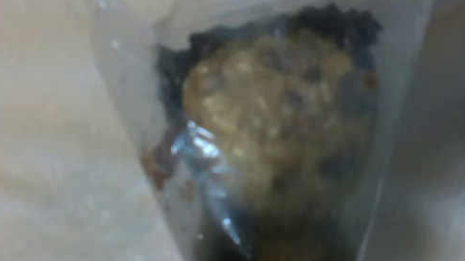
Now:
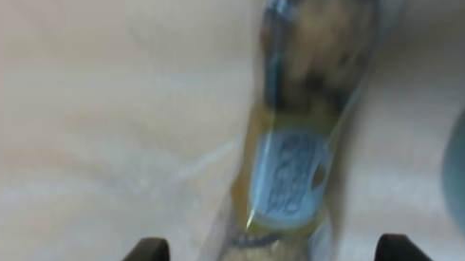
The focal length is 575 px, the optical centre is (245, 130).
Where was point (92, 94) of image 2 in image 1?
[23, 97]
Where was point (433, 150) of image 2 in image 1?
[456, 162]
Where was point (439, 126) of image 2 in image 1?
[464, 133]
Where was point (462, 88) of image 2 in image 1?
out of view
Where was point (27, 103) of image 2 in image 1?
out of view
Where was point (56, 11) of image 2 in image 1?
out of view
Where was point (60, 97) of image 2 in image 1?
out of view
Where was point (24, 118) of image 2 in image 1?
out of view
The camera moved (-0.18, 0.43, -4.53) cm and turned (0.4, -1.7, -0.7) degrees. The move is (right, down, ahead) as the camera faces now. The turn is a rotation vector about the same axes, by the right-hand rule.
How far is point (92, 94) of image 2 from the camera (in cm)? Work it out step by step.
Match in image 1: (23, 97)
Lens distortion: small
Without the rotation = (23, 97) rotated by (-0.4, 1.7, 0.7) degrees = (43, 99)
Parallax in x = 43 - 92 = -49 px
Pixels from centre = 43 - 245 = -202 px
Depth = (focal length * move right - pixels from centre * move ahead) / parallax = (575 * (-0.18) - (-202) * (-4.53)) / (-49) = (-103.5 - 915.06) / (-49) = -1018.56 / (-49) = 20.8 cm
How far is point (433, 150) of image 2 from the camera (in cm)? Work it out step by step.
Match in image 1: (456, 162)
Lens distortion: small
Without the rotation = (456, 162) rotated by (-0.4, 1.7, 0.7) degrees = (475, 169)
Parallax in x = 475 - 433 = 42 px
Pixels from centre = 475 - 245 = 230 px
Depth = (focal length * move right - pixels from centre * move ahead) / parallax = (575 * (-0.18) - 230 * (-4.53)) / 42 = (-103.5 - (-1041.9)) / 42 = 938.4 / 42 = 22.3 cm
